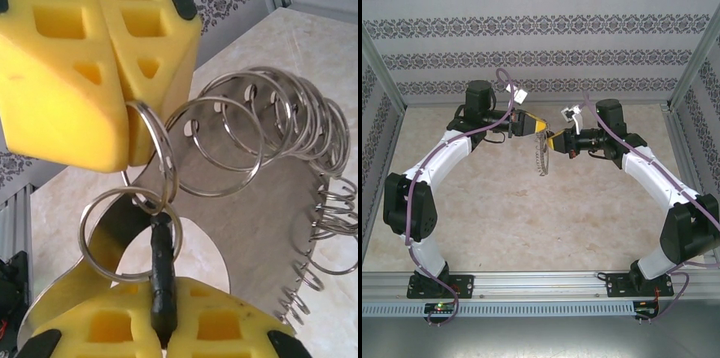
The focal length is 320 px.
gap between jaw tips and the black key at [161, 256] in m? Tell me briefly.
About 0.023 m from the black key at [161, 256].
